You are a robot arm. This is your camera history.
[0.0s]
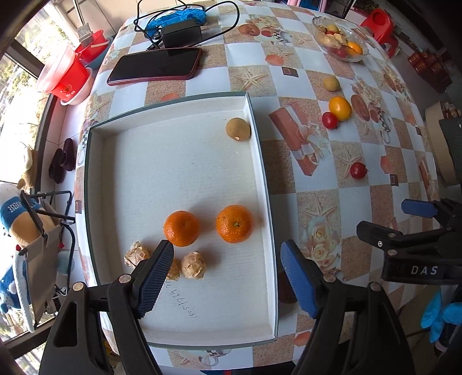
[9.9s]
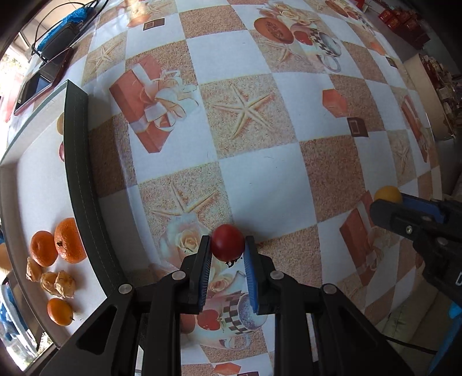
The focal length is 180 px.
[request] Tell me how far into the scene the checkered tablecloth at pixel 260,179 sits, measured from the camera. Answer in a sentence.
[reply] Along the camera's viewing axis, the checkered tablecloth at pixel 260,179 is 4.8in out.
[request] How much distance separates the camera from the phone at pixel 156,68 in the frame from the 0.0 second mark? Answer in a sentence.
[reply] Looking through the camera, the phone at pixel 156,68 in the frame from the 0.0 second mark is about 7.8in away.
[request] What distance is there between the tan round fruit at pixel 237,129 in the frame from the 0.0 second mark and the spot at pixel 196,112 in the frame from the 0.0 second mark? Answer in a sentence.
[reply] Measured in 3D, the distance from the tan round fruit at pixel 237,129 in the frame from the 0.0 second mark to the spot at pixel 196,112 in the frame from the 0.0 second mark is 2.4in.
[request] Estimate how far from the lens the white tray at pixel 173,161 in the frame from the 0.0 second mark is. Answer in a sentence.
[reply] The estimated depth of the white tray at pixel 173,161 in the frame from the 0.0 second mark from the camera is 7.5in.
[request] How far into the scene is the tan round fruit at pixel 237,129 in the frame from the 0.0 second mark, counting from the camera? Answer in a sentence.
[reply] The estimated depth of the tan round fruit at pixel 237,129 in the frame from the 0.0 second mark from the camera is 6.8in.
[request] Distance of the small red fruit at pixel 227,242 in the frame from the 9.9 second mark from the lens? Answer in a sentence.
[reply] From where the picture was taken, the small red fruit at pixel 227,242 in the frame from the 9.9 second mark is about 4.1in away.
